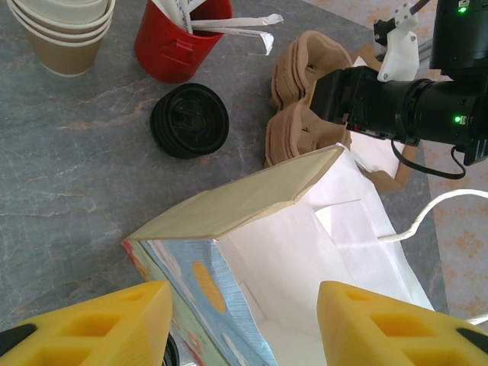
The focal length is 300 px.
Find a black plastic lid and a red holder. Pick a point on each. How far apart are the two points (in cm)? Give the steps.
Black plastic lid: at (191, 118), depth ~ 38.2 cm
Red holder: at (170, 53), depth ~ 35.4 cm
Gap in the image plane ~ 7.4 cm
Depth gap = 38.2 - 35.4 = 2.8 cm
Distance = sqrt(gap in the image plane**2 + depth gap**2) = sqrt(7.4**2 + 2.8**2) = 7.9 cm
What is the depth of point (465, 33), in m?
0.233
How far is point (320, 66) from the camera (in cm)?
47.4
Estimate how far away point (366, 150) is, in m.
0.552
